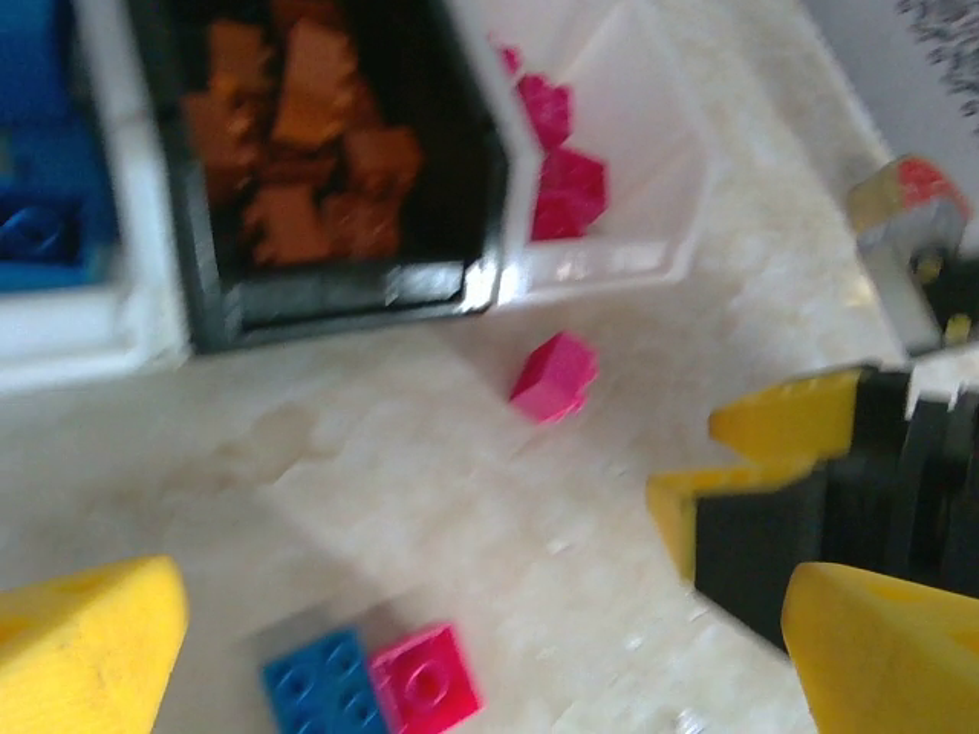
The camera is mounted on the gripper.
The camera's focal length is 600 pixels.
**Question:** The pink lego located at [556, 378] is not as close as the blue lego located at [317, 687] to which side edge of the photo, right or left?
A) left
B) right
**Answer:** A) left

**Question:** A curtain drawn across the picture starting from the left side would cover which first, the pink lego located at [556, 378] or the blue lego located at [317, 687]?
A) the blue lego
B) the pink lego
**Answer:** A) the blue lego

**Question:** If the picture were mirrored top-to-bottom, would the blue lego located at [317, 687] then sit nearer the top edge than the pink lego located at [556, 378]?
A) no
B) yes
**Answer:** B) yes

